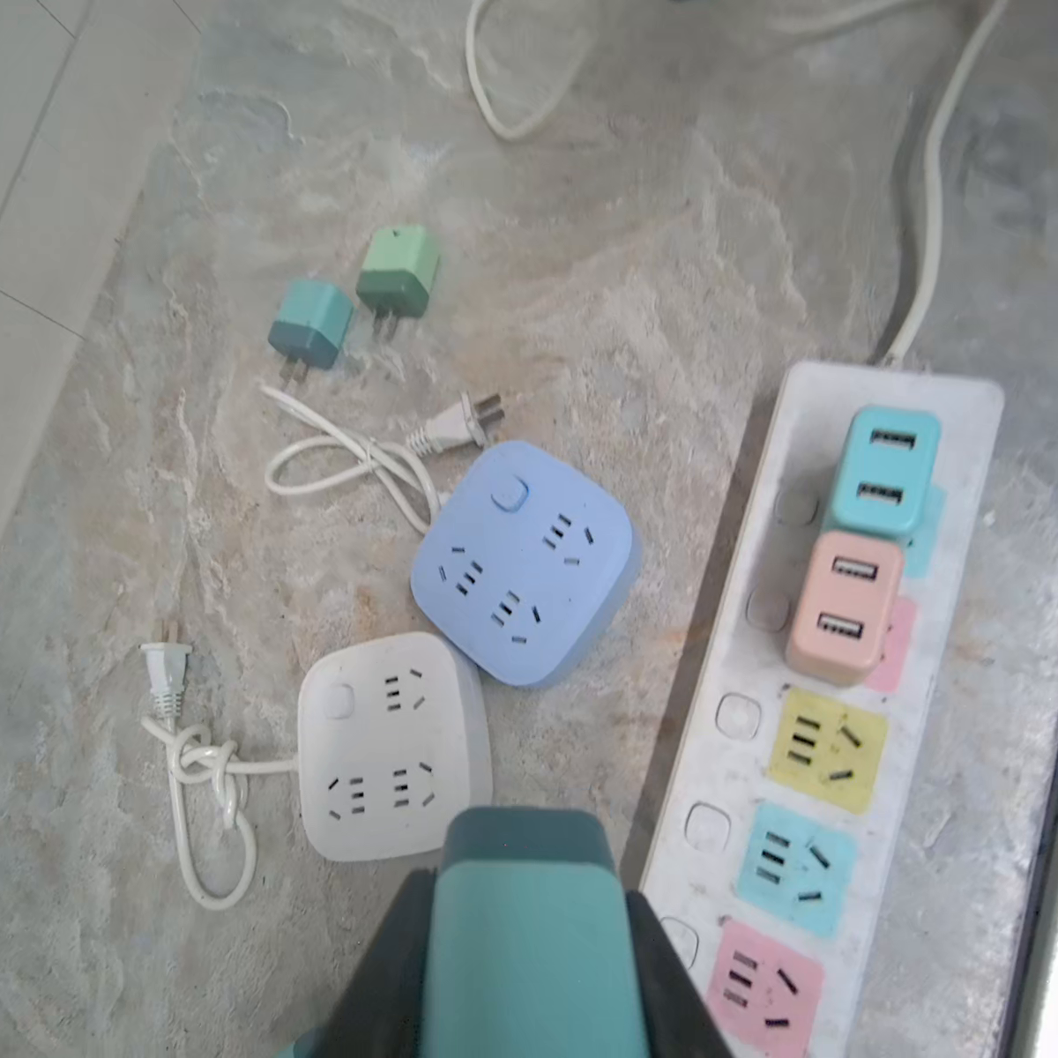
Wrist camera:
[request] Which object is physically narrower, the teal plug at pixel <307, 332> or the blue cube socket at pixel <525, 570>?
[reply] The teal plug
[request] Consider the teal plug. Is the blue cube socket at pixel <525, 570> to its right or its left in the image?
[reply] Right
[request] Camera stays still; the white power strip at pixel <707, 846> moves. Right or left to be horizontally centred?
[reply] Left
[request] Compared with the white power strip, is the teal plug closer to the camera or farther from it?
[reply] Farther
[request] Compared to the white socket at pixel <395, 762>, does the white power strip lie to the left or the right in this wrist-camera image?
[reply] Right
